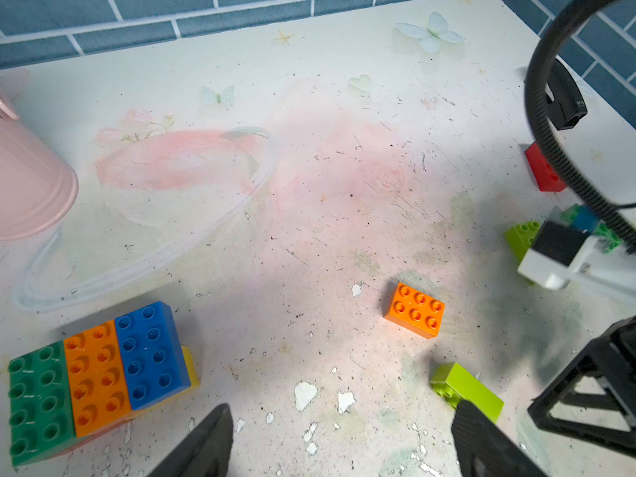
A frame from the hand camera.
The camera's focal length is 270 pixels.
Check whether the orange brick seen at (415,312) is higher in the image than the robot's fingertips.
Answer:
Yes.
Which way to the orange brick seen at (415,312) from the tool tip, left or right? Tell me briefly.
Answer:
From what I can see, right.
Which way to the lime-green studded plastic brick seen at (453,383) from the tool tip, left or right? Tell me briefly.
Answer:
From what I can see, right.
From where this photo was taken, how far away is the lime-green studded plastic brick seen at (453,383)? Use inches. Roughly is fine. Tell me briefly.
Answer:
Maybe 9 inches.
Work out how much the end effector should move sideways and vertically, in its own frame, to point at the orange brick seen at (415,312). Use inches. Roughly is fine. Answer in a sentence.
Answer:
Aligning the claw with the orange brick seen at (415,312) in the gripper frame takes 3 inches to the right and 3 inches down.
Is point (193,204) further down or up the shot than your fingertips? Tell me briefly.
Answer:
Point (193,204) is further up in the shot.
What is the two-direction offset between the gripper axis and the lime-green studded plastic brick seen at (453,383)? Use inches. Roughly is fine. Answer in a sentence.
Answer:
The gripper should go 4 inches to the right and 4 inches down.
